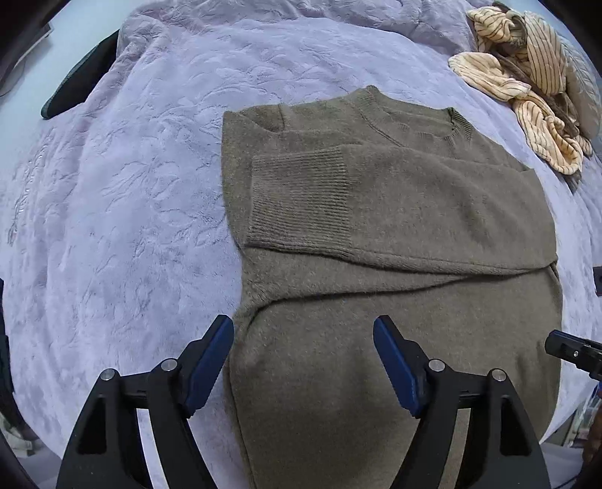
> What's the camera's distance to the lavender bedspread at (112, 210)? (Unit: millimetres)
Relative to the camera, the lavender bedspread at (112, 210) sits at a depth of 168 mm.
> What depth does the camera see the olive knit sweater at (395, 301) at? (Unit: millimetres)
The z-distance from the camera to the olive knit sweater at (395, 301) is 165 mm.
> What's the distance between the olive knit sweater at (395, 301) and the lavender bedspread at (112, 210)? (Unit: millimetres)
From the olive knit sweater at (395, 301) to the lavender bedspread at (112, 210) it is 269 mm.
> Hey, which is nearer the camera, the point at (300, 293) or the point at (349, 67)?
Of the point at (300, 293) and the point at (349, 67), the shallower in depth is the point at (300, 293).
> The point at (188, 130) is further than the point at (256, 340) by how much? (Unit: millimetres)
Relative to the point at (256, 340), the point at (188, 130) is further back by 41 mm.
